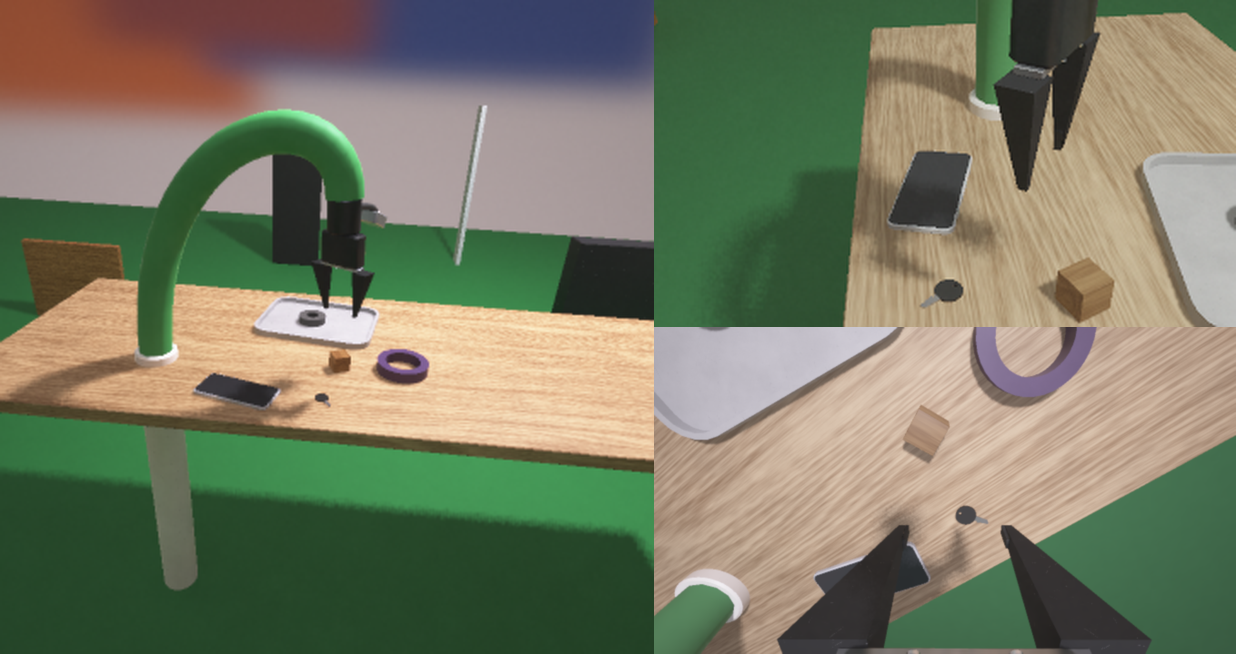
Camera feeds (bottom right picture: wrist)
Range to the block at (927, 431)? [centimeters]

27.1 cm

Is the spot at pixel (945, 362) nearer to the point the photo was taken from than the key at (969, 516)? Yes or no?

yes

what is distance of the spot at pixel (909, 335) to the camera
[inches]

10.5 in

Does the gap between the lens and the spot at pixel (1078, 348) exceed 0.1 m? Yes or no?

yes

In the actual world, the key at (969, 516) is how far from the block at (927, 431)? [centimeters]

13.4 cm

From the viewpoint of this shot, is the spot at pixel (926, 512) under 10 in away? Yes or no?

no

